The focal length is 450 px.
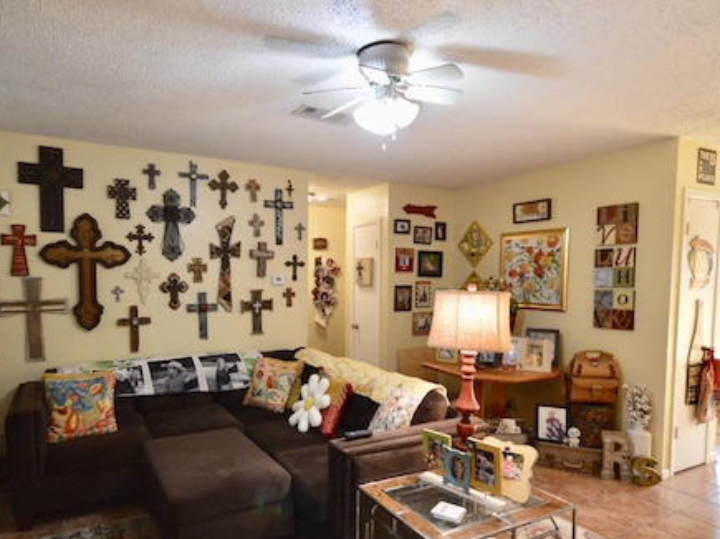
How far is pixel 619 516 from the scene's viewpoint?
9.56ft

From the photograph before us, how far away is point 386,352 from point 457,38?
3.40 m

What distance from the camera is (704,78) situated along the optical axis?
245 centimetres

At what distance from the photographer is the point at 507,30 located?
6.31ft

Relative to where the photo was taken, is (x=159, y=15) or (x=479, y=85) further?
(x=479, y=85)

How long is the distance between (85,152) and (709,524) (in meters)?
4.92

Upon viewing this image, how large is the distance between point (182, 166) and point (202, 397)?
1926 millimetres

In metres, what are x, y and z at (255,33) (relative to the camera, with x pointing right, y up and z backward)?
(-0.44, 0.97, -1.88)

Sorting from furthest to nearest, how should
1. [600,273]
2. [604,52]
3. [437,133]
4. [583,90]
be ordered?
1. [600,273]
2. [437,133]
3. [583,90]
4. [604,52]

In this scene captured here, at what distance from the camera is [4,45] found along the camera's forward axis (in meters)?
1.89

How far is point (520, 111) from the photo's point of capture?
285cm

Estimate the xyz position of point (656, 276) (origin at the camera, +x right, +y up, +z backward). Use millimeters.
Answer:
(2184, -71, -3552)

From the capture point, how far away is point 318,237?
243 inches

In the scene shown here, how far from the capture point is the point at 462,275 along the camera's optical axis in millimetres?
5197

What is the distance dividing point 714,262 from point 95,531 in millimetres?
4757

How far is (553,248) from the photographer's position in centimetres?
425

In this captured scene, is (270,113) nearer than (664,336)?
Yes

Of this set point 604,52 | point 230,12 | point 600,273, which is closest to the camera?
point 230,12

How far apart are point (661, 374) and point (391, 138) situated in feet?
8.71

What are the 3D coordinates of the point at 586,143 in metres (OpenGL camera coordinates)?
(1.66, 0.92, -3.56)

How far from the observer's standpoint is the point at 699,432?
374 cm

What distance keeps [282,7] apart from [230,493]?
213 cm

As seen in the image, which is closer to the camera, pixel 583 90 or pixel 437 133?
pixel 583 90
